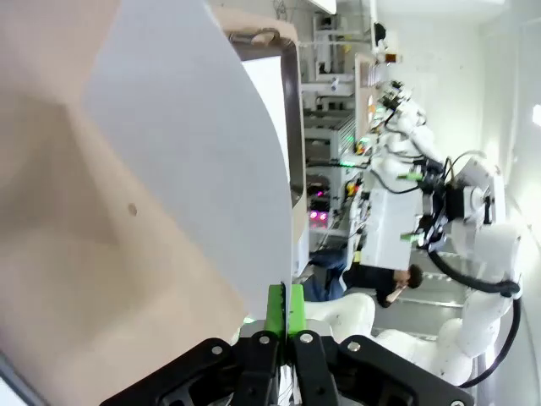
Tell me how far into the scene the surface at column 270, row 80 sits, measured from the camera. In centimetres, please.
56.8 centimeters
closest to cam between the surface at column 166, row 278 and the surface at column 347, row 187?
the surface at column 166, row 278
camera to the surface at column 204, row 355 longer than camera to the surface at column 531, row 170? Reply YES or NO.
NO
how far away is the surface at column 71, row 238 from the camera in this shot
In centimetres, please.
24.6 centimeters
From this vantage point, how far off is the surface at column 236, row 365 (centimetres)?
9.4 centimeters
